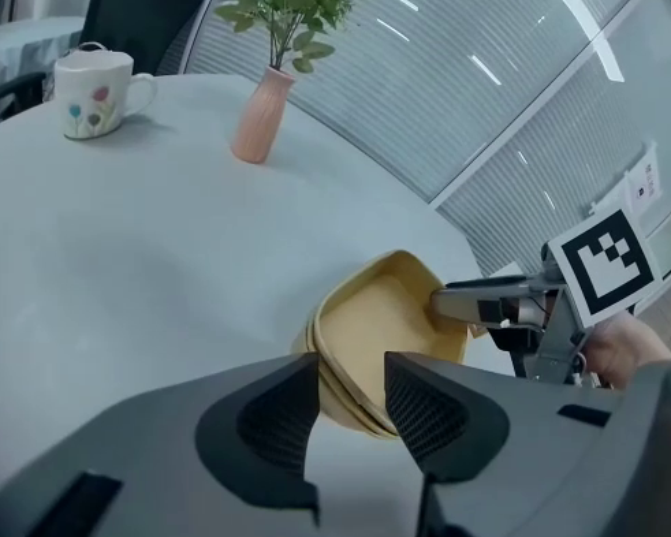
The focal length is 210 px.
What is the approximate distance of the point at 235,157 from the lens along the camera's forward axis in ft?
0.86

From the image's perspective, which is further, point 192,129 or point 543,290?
point 192,129

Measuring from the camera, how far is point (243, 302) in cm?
16.9

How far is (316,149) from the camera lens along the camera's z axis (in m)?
0.42

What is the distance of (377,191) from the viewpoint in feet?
1.51

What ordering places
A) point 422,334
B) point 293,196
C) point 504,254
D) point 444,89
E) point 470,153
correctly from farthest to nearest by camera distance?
point 504,254
point 470,153
point 444,89
point 293,196
point 422,334

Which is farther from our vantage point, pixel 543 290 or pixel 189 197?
pixel 189 197

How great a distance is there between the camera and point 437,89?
42.5 centimetres

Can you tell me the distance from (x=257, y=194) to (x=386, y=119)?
52.6cm

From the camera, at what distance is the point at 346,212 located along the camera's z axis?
0.33 meters

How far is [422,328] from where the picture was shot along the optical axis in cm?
22.8

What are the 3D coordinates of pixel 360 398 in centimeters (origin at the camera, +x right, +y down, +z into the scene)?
(1.3, 7.8, 11.2)

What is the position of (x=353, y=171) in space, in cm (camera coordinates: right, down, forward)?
(3.9, -23.0, 45.5)

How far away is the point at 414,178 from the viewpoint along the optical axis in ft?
2.08

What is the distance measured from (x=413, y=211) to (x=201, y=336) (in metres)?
0.54

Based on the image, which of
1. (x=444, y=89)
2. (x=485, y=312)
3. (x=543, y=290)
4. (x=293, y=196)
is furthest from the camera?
(x=444, y=89)

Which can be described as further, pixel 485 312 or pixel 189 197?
pixel 189 197

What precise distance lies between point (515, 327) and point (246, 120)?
379mm

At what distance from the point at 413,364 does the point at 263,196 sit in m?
0.25

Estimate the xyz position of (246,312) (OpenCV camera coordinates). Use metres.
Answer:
(-0.074, 0.037, 0.166)

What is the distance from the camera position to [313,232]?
262 millimetres

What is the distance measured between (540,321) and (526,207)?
31.10 inches

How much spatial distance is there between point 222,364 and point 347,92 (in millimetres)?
709
